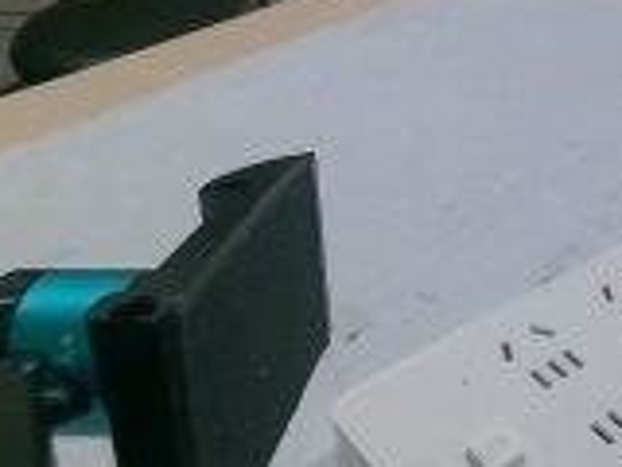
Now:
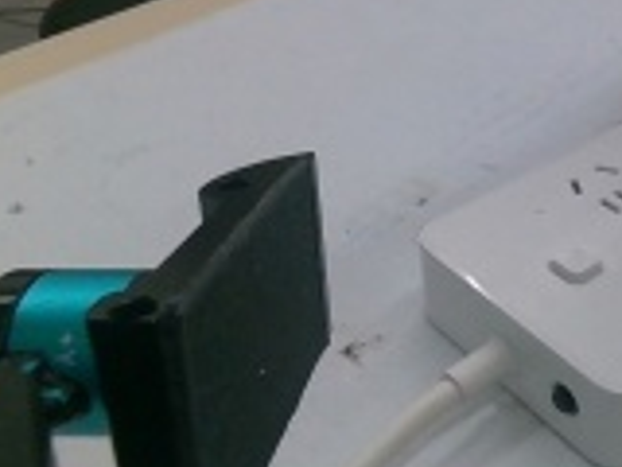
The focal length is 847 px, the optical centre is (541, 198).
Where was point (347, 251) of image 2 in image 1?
hidden
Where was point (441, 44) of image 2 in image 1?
[395, 141]
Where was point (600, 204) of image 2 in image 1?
[530, 375]
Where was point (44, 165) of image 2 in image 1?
out of view
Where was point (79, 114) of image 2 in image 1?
[6, 206]
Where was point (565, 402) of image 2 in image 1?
out of view
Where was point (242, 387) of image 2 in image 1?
on the gripper
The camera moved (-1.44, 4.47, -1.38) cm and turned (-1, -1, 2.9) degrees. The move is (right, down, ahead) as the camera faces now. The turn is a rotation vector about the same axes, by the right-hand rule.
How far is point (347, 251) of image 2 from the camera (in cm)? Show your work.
Match in image 1: hidden, so can't triangulate
Depth ≈ 28.8 cm
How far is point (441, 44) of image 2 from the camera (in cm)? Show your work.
Match in image 1: (395, 141)
Lens distortion: small
Corrected for the turn = (395, 141) rotated by (1, 1, -2.9) degrees = (407, 133)
Parallax in y = 133 − 44 = 89 px
Pixels from centre = 133 − 198 = -65 px
Depth = (focal length × move down − pixels from centre × move ahead) ÷ parallax = (847 × 4.47 − (-65) × (-1.38)) ÷ 89 = (3786.09 − 89.7) ÷ 89 = 3696.39 ÷ 89 = 41.5 cm
